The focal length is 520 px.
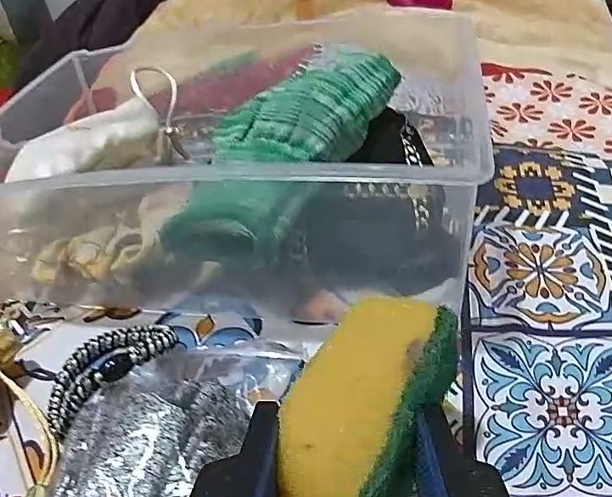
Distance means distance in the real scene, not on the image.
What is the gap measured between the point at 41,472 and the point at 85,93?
0.251m

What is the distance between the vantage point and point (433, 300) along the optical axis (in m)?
0.182

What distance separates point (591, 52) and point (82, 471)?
628mm

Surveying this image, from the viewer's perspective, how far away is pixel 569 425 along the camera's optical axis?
153mm

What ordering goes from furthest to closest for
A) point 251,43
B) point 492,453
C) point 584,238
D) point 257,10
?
1. point 257,10
2. point 251,43
3. point 584,238
4. point 492,453

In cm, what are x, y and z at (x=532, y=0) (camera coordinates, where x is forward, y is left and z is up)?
(57.4, -28.1, 32.5)

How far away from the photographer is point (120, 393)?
6.40 inches

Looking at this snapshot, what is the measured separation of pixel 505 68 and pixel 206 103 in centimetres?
32.0

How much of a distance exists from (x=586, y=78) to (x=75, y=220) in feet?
1.656

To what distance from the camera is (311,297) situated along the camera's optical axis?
7.65 inches

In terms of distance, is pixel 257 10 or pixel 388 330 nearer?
pixel 388 330

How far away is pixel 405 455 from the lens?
108 mm

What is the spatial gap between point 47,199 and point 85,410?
0.263ft

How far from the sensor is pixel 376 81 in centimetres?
21.0

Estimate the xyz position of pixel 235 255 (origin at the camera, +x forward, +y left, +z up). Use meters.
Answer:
(0.186, 0.025, -0.002)

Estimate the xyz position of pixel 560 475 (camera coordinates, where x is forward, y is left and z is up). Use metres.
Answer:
(0.141, -0.080, -0.071)

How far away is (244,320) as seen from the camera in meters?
0.212

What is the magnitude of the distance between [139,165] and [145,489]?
0.168 m

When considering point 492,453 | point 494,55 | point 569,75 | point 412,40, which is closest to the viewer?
point 492,453

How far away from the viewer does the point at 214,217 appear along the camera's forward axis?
175 millimetres

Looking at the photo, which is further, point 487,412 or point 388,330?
point 487,412

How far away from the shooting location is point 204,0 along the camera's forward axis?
712 millimetres

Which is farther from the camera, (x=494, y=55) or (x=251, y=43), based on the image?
(x=494, y=55)
